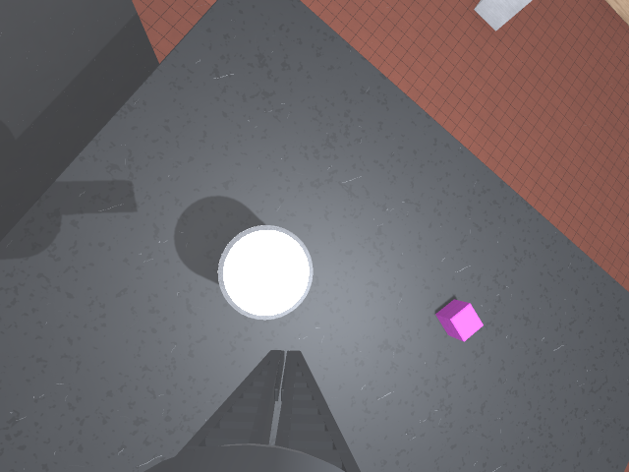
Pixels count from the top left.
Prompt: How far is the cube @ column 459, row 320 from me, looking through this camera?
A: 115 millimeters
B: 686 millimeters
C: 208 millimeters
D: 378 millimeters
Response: D

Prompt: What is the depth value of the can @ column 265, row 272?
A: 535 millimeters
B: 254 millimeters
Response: B

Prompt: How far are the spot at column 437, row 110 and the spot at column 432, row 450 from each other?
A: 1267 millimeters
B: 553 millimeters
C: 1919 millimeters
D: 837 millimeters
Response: A

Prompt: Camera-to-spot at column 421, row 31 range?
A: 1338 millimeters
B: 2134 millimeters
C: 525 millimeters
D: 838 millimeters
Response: A

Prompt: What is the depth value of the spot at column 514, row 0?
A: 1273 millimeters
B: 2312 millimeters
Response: A

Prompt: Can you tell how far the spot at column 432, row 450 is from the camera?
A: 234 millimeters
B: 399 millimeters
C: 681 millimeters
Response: B

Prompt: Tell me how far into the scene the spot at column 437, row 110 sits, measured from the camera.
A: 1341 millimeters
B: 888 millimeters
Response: A

